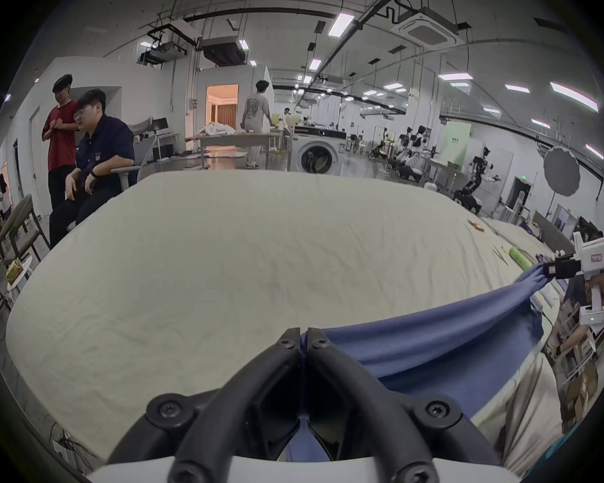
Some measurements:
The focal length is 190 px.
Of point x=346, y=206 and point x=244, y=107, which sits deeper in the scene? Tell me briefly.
Point x=244, y=107, I'd say.

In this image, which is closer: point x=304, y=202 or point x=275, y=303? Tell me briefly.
Point x=275, y=303 is in front.

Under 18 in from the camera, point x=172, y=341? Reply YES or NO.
YES.

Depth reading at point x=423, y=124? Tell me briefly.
About 204.8 in.

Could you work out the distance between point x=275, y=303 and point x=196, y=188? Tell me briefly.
Roughly 25.6 in in a straight line.

